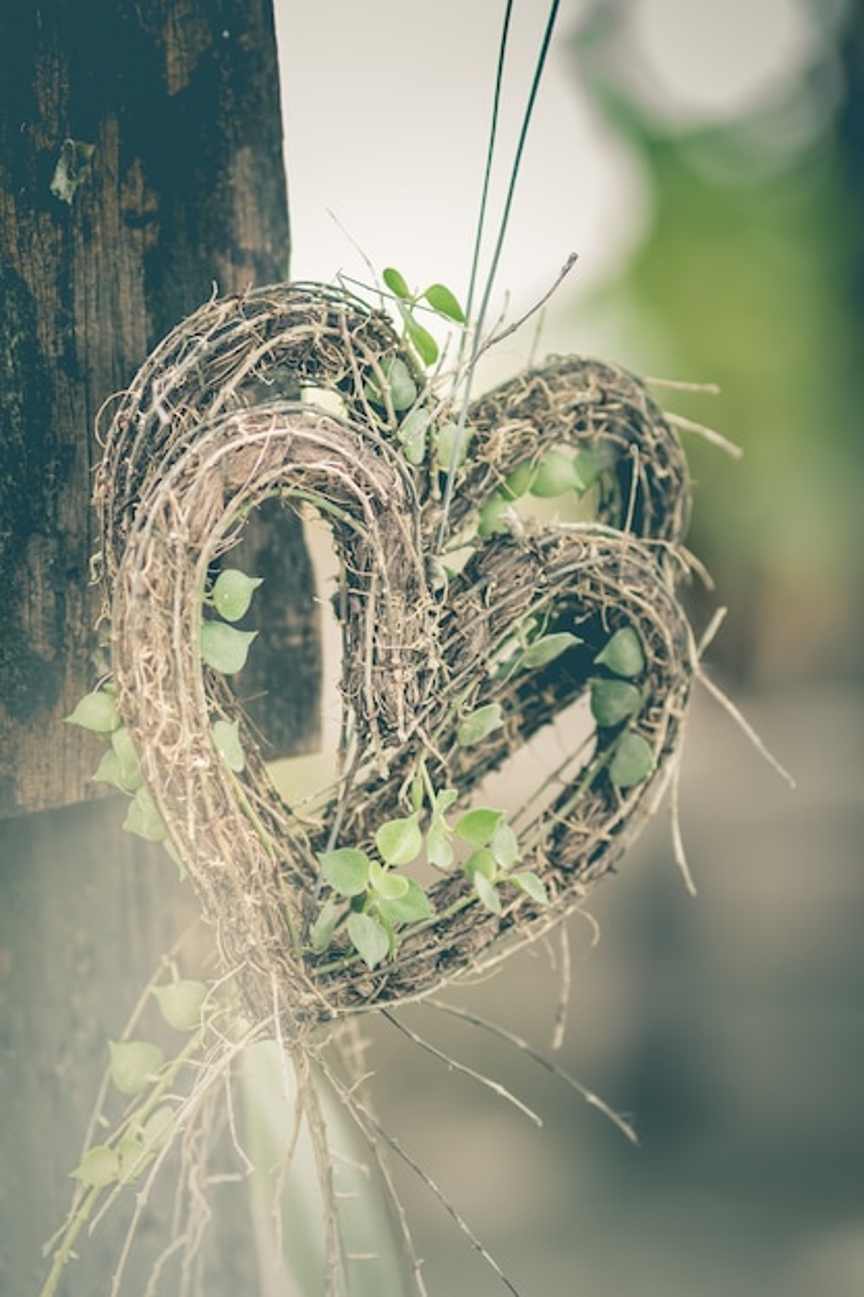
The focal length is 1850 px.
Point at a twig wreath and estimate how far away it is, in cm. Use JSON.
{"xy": [407, 684], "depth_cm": 57.5}
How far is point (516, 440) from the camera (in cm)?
62.0
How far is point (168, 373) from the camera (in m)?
0.546
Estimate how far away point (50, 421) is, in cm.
61.4
